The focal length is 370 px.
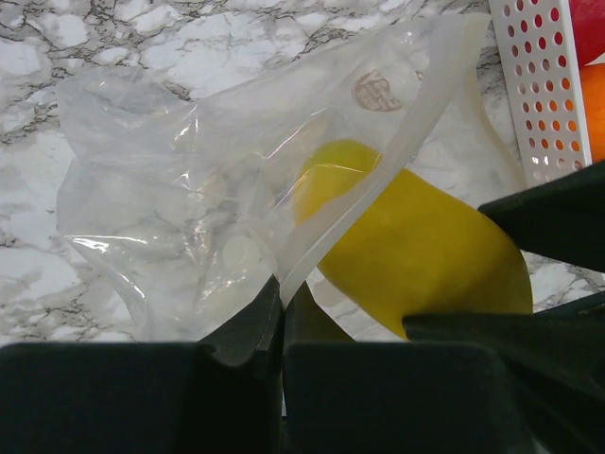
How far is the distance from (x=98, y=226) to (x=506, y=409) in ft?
1.09

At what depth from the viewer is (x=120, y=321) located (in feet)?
1.10

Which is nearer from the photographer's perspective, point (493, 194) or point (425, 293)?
point (425, 293)

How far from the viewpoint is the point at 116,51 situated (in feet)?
0.91

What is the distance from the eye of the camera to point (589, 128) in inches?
10.35

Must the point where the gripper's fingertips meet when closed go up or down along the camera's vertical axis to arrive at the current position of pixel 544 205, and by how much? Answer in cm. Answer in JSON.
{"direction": "up", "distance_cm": 2.8}

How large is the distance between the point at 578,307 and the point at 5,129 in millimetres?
554

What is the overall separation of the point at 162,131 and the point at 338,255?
0.709 feet

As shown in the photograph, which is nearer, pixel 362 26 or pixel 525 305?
pixel 525 305

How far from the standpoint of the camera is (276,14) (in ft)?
0.92

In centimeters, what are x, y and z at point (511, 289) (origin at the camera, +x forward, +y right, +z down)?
(14.4, 8.1, 2.3)

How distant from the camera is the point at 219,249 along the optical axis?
1.032 ft

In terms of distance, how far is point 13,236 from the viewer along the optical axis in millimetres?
304

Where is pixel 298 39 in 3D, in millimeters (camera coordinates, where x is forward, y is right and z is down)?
(288, -6, -150)

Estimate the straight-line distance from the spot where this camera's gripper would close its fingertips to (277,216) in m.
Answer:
0.16

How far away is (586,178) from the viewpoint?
0.12 m

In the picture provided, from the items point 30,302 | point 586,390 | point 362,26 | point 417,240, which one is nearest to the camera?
point 586,390

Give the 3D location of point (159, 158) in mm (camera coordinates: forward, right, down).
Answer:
(295, -117, -59)

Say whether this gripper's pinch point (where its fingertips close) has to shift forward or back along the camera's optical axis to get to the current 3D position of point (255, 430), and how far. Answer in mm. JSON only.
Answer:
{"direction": "back", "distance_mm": 87}

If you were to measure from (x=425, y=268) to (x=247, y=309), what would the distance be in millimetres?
67

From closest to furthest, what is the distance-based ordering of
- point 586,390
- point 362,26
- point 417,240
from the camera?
1. point 586,390
2. point 417,240
3. point 362,26

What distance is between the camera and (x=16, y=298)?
0.32 metres

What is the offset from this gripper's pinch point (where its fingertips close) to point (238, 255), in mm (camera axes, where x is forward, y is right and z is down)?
(169, -51, 2)

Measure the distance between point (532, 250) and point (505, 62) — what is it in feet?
0.72

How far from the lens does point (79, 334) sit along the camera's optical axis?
0.33m

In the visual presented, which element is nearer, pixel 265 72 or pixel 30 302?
pixel 265 72

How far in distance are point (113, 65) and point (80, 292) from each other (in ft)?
0.63
